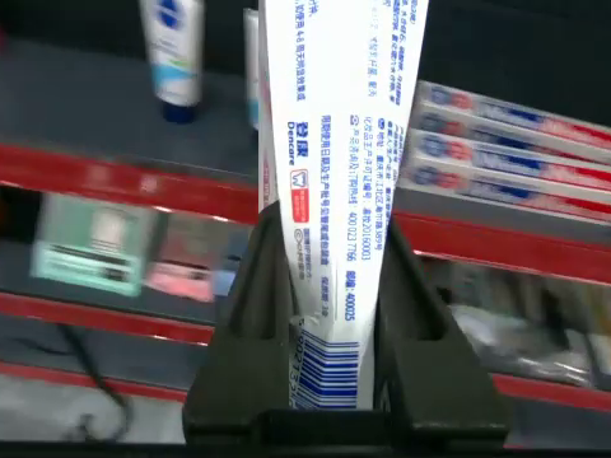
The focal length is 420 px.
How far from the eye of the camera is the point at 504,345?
0.722m

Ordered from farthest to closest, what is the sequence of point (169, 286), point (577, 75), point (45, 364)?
point (45, 364)
point (169, 286)
point (577, 75)

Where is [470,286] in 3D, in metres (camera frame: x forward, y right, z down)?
(0.718, 0.272, 0.098)

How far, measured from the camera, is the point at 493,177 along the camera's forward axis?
0.370 metres

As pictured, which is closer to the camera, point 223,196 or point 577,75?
point 223,196

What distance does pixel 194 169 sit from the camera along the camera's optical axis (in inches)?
14.33

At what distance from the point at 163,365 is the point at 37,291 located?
0.427 metres

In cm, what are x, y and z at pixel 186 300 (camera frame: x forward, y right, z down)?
(72.8, -21.4, 12.8)

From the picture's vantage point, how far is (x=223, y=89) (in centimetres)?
43.2

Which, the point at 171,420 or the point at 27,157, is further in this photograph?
the point at 171,420

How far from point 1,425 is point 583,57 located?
134.7cm

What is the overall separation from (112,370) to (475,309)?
841 mm

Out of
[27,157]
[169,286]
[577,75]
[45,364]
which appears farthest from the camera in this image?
[45,364]

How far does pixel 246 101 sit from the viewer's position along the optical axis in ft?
1.404

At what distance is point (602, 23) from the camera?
52.6cm

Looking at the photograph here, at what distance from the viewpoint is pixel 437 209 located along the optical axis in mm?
382

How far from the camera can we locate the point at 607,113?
1.805 feet

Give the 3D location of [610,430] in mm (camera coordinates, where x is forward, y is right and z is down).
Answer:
(1119, 782, 520)

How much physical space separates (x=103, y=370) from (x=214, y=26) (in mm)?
868

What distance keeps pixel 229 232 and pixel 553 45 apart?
56.3 centimetres

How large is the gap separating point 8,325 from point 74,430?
0.305 meters

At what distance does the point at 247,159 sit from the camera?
1.253ft

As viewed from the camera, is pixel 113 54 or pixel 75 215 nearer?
pixel 113 54
